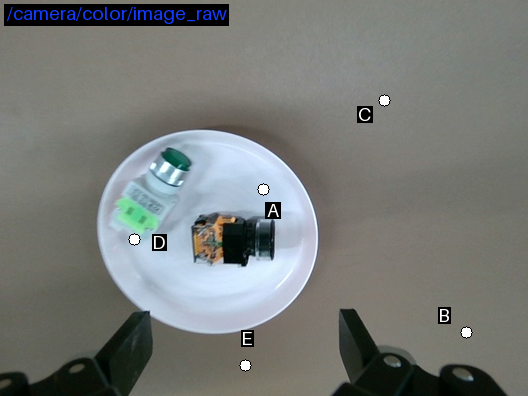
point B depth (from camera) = 31 cm
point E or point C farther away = point E
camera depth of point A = 27 cm
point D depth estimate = 28 cm
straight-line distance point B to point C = 24 cm
